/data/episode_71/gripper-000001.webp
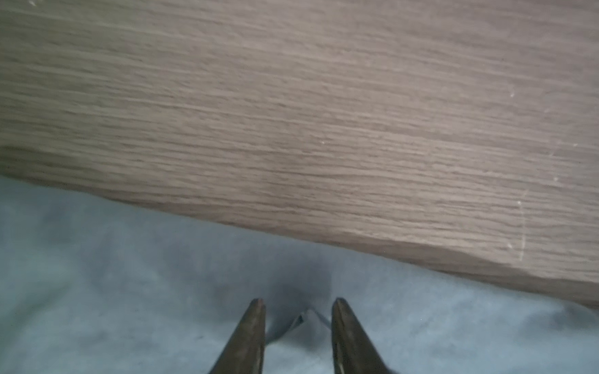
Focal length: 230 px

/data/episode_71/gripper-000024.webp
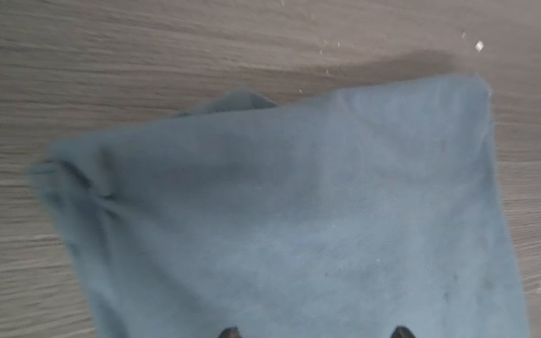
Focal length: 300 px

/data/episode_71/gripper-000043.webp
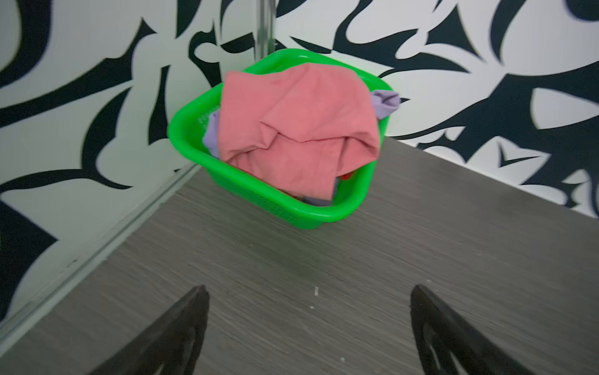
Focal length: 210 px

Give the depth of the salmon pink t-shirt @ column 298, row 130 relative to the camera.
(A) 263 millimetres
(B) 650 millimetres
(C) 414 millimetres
A
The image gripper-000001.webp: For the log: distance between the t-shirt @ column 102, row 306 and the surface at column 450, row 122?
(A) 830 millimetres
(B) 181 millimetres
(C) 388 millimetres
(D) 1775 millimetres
B
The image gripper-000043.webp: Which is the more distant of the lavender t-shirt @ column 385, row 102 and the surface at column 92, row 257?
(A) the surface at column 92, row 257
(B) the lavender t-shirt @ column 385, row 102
B
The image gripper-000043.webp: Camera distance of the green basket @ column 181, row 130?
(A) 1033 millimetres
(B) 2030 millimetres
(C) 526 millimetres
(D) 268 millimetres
D
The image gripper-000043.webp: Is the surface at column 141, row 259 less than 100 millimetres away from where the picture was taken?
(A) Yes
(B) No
B
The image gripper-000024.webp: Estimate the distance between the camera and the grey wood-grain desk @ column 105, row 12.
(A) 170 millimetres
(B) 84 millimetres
A
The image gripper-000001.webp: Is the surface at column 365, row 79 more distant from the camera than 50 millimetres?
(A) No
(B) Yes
B
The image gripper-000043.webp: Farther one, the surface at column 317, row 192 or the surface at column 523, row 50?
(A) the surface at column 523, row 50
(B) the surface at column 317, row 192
A
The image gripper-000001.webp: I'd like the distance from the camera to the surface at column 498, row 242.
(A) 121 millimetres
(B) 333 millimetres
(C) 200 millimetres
A
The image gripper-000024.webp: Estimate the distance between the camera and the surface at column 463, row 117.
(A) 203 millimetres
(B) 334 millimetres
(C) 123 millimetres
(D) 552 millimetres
A
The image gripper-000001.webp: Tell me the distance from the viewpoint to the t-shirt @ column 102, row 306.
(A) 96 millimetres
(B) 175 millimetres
A
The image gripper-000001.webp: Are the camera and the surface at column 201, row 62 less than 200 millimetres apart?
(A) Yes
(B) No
A
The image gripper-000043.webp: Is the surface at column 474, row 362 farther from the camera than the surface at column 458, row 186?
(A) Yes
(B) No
B
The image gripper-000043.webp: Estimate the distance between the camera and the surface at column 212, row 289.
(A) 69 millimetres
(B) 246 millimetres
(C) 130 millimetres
B
